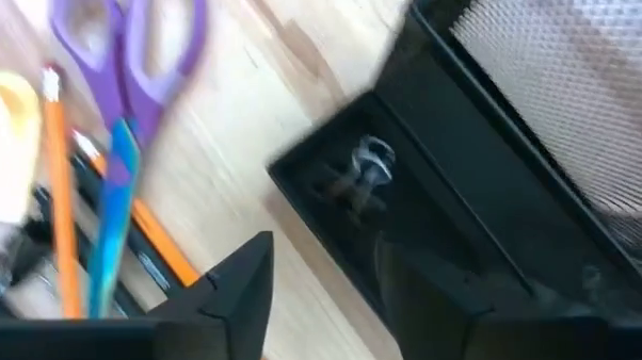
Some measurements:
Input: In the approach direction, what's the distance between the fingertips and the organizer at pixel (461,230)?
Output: About 2.2 in.
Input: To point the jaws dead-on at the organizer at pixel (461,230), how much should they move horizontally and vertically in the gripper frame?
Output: 2.7 in to the right, 0.9 in down.
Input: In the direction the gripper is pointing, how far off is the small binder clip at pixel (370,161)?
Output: About 2.4 in.
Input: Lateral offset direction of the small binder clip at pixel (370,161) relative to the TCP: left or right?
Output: Right.
